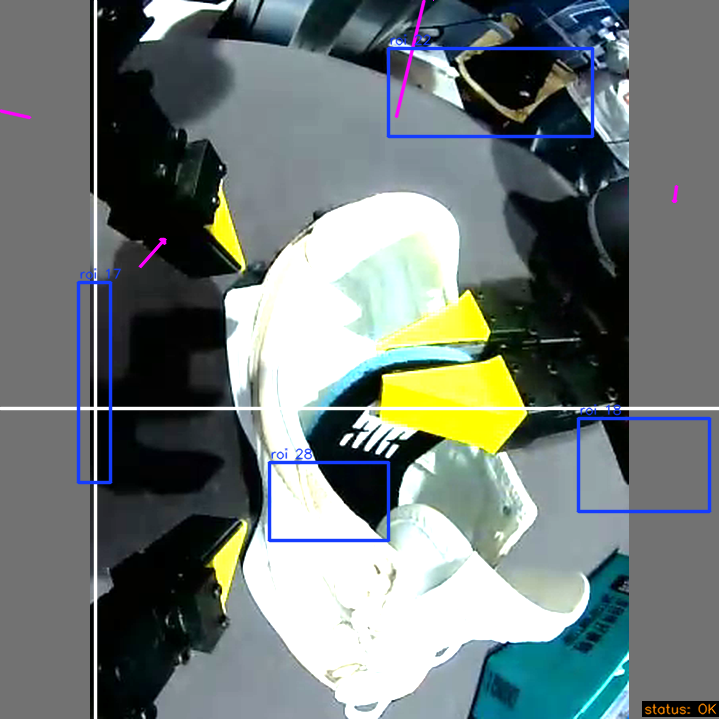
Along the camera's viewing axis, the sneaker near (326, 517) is 0.093 m out.
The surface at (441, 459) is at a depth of 0.140 m.
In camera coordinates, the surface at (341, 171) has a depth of 0.219 m.
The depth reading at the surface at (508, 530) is 0.106 m.
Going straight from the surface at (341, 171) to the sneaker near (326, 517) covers 0.224 m.
